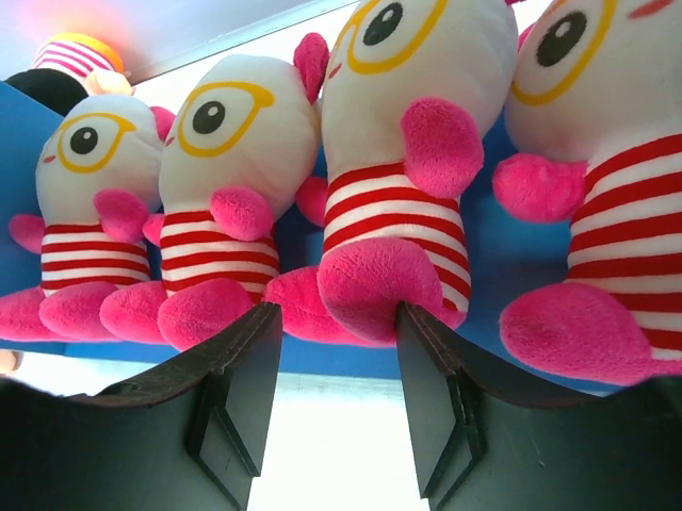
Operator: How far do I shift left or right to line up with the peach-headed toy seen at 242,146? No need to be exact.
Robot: Left: 2 inches.
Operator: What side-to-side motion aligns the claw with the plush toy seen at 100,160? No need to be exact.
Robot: Left: 6 inches.
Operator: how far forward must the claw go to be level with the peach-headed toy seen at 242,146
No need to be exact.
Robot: About 4 inches.
